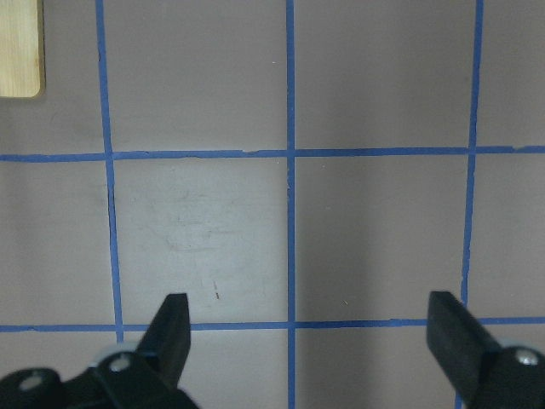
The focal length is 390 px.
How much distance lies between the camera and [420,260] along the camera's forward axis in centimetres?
53.4

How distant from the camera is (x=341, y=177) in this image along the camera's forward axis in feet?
1.720

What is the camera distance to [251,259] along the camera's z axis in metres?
0.530

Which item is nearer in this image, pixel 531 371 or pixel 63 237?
pixel 531 371

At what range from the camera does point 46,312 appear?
1.746 feet

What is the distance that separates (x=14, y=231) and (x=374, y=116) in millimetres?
499

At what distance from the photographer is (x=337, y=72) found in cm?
51.4

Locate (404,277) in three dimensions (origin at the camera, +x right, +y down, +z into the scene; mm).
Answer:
(176, 97, 535)

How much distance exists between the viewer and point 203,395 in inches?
21.36

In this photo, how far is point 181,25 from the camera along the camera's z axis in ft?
1.657

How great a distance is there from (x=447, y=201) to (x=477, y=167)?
0.060 m

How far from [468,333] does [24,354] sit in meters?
0.603

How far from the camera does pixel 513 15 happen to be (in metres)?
0.519

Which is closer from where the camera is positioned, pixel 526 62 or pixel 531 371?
pixel 531 371

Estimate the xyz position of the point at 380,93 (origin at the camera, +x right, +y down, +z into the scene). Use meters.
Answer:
(0.138, -0.148, 0.517)

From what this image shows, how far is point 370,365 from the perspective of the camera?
0.542 meters

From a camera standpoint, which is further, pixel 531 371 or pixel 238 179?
pixel 238 179

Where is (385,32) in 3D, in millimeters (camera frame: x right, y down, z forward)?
(143, -225, 512)

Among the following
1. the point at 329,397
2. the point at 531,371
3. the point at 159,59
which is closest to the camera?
the point at 531,371

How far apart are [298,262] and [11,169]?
1.303ft

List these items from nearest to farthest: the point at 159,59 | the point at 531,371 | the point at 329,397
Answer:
the point at 531,371, the point at 159,59, the point at 329,397

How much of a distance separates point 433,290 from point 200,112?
39.3cm

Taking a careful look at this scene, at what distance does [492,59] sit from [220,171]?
1.279 feet
